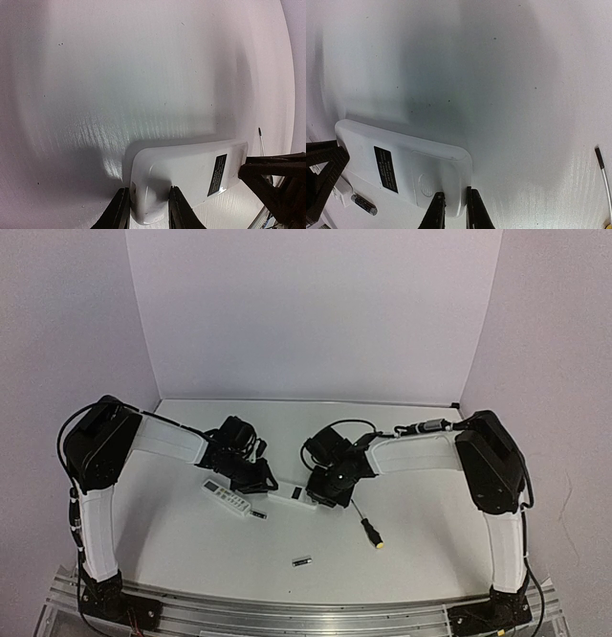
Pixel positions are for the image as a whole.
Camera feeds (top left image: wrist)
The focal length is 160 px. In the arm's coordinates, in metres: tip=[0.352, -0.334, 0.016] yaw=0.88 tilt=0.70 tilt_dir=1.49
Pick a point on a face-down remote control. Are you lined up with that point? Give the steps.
Face-down remote control: pixel (186, 171)
Going straight down, the gripper lands at: (147, 195)
Gap right in the image ≈ 0.025 m
Gap up in the image ≈ 0.013 m
Image right, in the arm's axes = (cos(yaw), sin(yaw)) = (cos(0.88), sin(0.88)) = (0.637, 0.771)
Image up, in the arm's axes = (-sin(yaw), cos(yaw)) = (-0.771, 0.637)
Move = gap right · image right + gap up · image up = 0.025 · (0.637, 0.771) + 0.013 · (-0.771, 0.637) = (0.006, 0.028) m
New position = tip + move = (0.352, -0.334) + (0.006, 0.028) = (0.358, -0.306) m
Distance to move = √(0.006² + 0.028²) = 0.029 m
Lined up (within 0.02 m)? 0.029 ≥ 0.02, so no
